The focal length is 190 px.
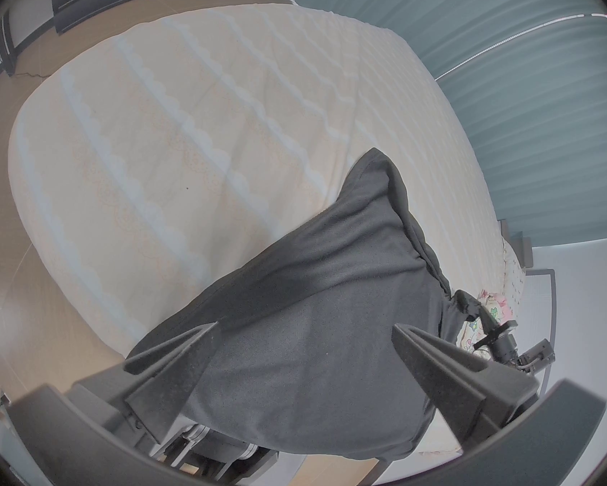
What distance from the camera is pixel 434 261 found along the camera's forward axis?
0.312 meters

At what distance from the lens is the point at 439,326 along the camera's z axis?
320mm

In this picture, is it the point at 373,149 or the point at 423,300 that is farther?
the point at 423,300

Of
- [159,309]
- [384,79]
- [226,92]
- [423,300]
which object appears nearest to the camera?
[159,309]

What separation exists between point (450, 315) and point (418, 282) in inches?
7.50

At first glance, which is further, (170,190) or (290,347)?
(290,347)

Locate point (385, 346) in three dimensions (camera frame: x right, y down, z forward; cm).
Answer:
(11.7, 14.9, 23.5)

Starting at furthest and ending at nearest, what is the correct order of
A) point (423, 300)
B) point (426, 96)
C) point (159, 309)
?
1. point (426, 96)
2. point (423, 300)
3. point (159, 309)

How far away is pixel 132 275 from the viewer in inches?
4.53

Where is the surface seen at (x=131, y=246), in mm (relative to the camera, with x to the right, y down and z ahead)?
(-136, 4, 116)

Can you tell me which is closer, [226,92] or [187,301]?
[187,301]

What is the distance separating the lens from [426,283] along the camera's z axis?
0.294 metres

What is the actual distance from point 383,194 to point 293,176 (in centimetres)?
13.7

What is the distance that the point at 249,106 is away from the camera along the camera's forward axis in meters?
0.173

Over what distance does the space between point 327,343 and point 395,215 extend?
0.648ft

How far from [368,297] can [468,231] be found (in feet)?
1.718

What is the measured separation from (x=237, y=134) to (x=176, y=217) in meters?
0.101

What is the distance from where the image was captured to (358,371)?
20.9cm

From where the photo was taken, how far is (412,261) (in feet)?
0.888

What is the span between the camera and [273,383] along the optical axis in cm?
15.7

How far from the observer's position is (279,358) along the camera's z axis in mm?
163

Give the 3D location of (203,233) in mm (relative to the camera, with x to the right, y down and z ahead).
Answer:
(-83, -7, 146)

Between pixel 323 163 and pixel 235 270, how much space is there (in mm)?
154
